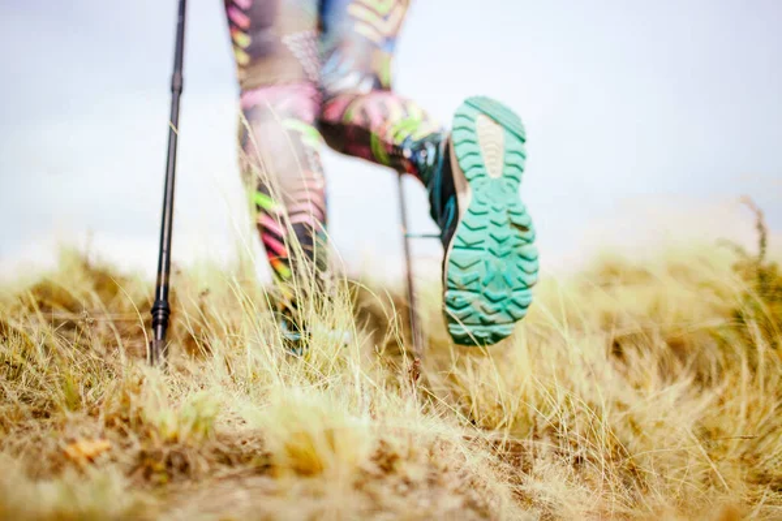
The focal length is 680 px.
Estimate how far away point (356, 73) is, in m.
0.925
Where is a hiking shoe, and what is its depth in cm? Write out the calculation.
Location: (484, 224)
Endpoints: (478, 97), (486, 344)
Size in pixels = sqrt((486 - 478)^2 + (344 - 97)^2) = 247 px
Actual size ≈ 29.8 cm
Depth = focal length * actual size / size in pixels = 680 * 29.8 / 247 = 82.0 cm
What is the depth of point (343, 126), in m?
0.910
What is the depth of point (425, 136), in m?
0.892
